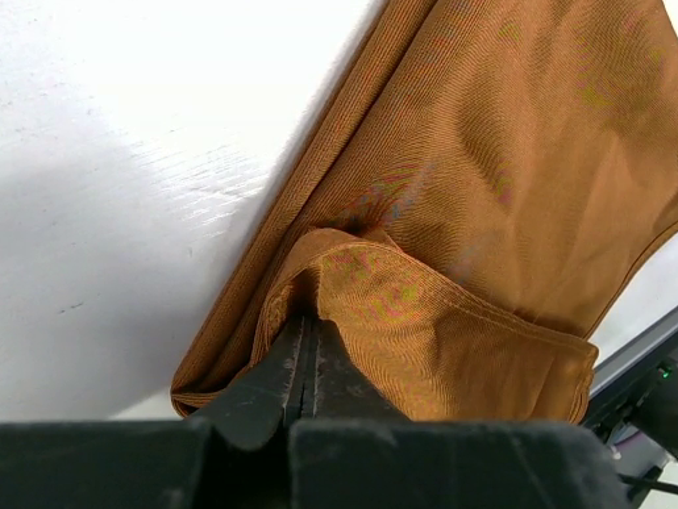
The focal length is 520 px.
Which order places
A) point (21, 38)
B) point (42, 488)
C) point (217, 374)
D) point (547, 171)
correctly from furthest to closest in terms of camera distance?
point (547, 171), point (217, 374), point (21, 38), point (42, 488)

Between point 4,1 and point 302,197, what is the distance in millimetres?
69

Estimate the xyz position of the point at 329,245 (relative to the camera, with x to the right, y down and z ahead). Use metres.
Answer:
(-0.002, -0.002, 0.129)

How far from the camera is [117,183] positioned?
10.1 cm

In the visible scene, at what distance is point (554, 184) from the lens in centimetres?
19.3

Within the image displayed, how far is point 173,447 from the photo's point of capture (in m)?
0.03

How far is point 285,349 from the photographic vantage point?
0.11 meters

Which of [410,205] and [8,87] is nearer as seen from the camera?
[8,87]

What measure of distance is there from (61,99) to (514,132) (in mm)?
123

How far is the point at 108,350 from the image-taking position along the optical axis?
120 millimetres

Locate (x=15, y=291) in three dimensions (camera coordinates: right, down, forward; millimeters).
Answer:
(-64, 7, 100)

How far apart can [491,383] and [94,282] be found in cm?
19.4

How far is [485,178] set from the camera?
0.16 meters

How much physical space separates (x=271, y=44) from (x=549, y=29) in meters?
0.09

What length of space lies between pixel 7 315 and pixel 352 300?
88mm

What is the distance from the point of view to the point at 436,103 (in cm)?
13.4

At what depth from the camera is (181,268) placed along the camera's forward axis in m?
0.12

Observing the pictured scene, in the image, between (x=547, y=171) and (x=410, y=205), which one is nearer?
(x=410, y=205)

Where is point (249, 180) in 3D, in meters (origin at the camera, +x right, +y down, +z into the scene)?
(-0.021, -0.017, 0.119)

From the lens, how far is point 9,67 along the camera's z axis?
0.08 meters

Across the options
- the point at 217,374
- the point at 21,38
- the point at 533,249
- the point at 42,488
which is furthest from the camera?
the point at 533,249

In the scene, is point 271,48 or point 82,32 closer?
point 82,32

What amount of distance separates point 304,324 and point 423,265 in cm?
4.9
